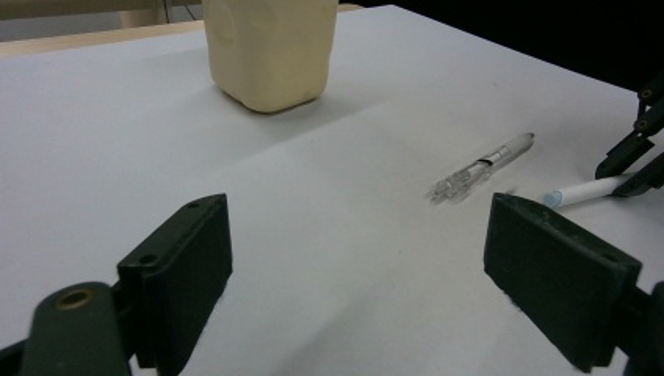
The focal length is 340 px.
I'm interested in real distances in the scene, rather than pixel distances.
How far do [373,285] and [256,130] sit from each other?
0.506 feet

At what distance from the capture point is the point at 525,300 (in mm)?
84

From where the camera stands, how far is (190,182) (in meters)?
0.213

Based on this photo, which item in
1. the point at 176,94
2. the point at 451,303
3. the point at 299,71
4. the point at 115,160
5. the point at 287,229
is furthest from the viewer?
the point at 176,94

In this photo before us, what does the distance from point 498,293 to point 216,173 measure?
0.182 m

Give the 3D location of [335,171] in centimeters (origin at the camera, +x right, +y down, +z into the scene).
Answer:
(0.3, -1.2, 24.1)

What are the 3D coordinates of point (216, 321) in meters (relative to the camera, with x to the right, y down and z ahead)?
(-0.051, 0.059, 0.150)

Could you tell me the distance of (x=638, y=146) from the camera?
248mm

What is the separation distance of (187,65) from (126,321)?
1.076 ft

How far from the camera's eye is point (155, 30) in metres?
0.444

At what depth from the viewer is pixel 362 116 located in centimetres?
30.4

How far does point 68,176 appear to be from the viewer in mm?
203

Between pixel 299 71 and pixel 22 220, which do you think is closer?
pixel 22 220

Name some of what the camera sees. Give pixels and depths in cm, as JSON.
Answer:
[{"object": "cup", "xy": [270, 47], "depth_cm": 23.5}]

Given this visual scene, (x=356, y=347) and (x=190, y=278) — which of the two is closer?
(x=190, y=278)

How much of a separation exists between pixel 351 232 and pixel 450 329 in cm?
7.2

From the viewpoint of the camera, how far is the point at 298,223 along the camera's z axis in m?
0.199

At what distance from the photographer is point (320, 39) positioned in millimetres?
263
